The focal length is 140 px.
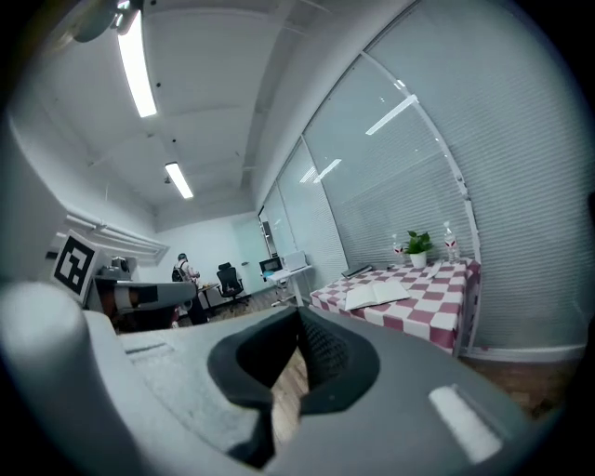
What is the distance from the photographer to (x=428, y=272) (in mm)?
592

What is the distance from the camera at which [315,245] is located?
6.248ft

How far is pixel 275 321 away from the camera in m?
0.084

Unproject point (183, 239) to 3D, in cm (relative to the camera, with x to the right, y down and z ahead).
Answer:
(-330.5, 3.6, 339.3)

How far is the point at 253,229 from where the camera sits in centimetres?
417.9

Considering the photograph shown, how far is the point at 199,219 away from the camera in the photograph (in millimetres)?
3661

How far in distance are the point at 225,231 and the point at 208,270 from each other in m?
1.219

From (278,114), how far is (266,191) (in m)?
1.574

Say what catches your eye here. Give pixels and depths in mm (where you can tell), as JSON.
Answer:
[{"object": "person", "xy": [181, 271]}, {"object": "open notebook", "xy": [377, 294], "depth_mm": 605}]

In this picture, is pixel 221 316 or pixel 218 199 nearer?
pixel 221 316

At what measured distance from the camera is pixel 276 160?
2255 millimetres

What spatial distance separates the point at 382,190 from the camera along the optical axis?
0.926 meters

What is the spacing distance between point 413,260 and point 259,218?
4.116 meters

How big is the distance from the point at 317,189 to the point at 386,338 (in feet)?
5.408

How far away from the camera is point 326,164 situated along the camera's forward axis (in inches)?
52.85

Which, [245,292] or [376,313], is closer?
[376,313]

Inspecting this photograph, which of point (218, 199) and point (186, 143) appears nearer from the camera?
point (186, 143)

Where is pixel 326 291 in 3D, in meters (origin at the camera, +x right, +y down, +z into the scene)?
(0.190, 0.357, 0.898)
